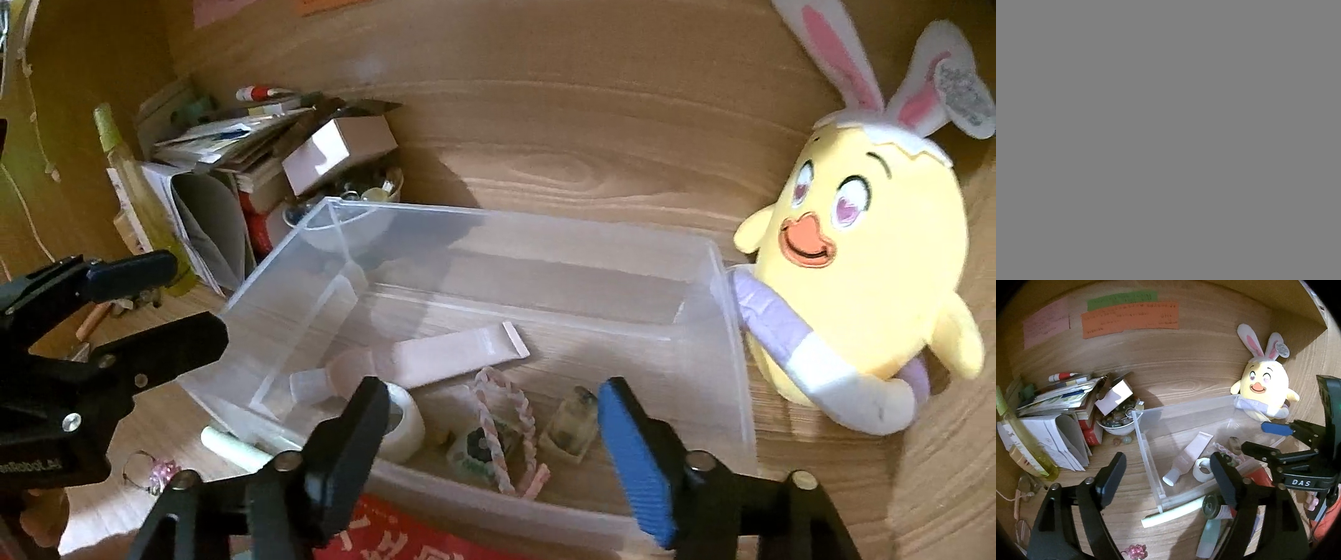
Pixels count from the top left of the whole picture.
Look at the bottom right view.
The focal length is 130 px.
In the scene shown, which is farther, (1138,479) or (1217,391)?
(1217,391)

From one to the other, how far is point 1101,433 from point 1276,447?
43.0cm

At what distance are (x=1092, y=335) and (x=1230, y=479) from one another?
319mm

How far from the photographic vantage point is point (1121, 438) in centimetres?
28.1

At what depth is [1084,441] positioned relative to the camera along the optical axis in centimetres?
22.0

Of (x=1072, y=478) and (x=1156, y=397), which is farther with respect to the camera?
(x=1156, y=397)

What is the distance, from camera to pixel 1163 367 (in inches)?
11.73

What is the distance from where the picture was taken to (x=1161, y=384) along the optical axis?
32.4 centimetres

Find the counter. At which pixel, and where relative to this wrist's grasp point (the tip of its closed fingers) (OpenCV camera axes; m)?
(1186,383), offset (0.047, -0.130, 0.209)

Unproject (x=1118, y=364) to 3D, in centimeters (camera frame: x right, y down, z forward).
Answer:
(-10.9, -12.3, 26.2)

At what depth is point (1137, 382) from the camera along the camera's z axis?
0.302 meters

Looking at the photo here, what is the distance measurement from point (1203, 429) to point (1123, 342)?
10.48 inches

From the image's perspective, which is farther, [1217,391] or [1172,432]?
[1217,391]

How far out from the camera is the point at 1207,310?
0.728 ft

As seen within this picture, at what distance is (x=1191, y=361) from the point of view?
0.999 ft

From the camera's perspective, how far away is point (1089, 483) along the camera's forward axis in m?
0.067

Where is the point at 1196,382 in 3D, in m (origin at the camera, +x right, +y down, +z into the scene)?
(0.078, -0.100, 0.347)

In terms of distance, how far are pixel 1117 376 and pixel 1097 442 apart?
0.154 m
